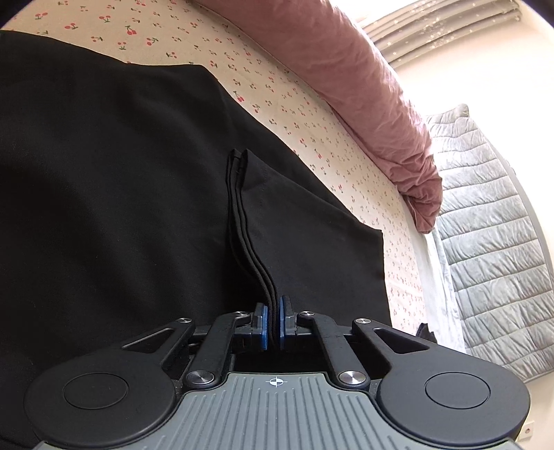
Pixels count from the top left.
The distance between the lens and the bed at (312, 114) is 43.6 centimetres.
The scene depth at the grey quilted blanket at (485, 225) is 99.3 centimetres.
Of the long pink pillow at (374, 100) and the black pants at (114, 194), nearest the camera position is the black pants.
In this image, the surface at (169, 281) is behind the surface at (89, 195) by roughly 2.5 centimetres.
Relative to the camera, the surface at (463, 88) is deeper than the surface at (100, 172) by 126.3 centimetres.
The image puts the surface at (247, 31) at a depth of 32.9 centimetres.
